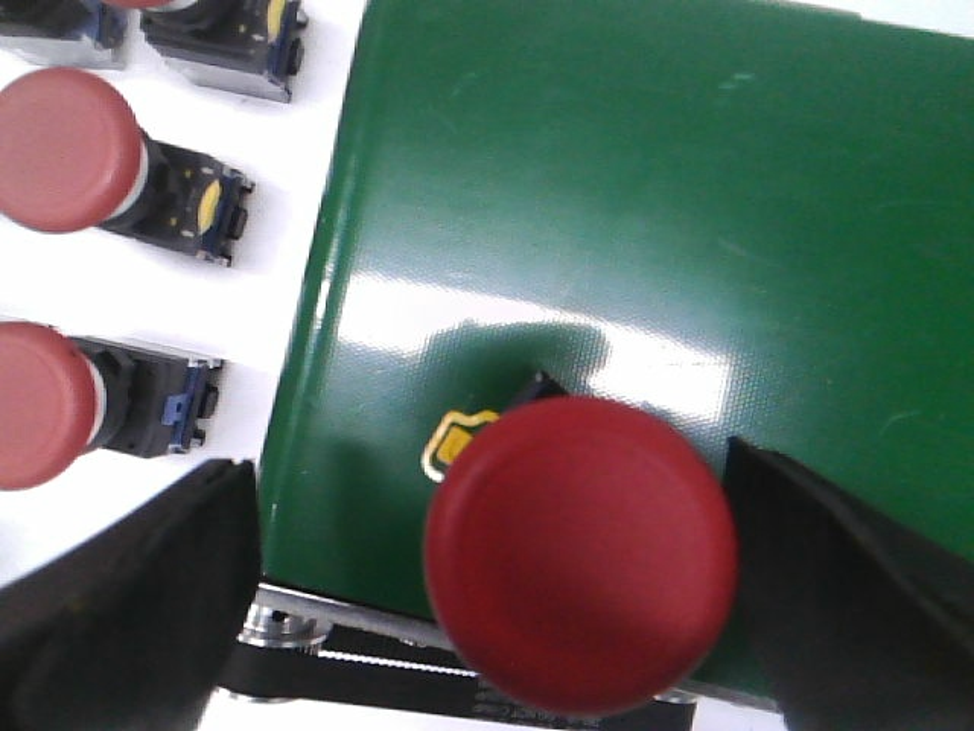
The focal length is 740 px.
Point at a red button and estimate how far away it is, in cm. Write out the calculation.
Pixel: (583, 544)
Endpoints: (425, 556), (735, 556)
Apparent size = 735 - 425 = 310 px
Physical size ≈ 4.0 cm
Distance = focal length * physical size / apparent size = 740 * 4.0 / 310 = 9.5 cm
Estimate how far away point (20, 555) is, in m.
0.243
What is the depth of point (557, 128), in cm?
16.8
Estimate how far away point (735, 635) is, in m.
0.161
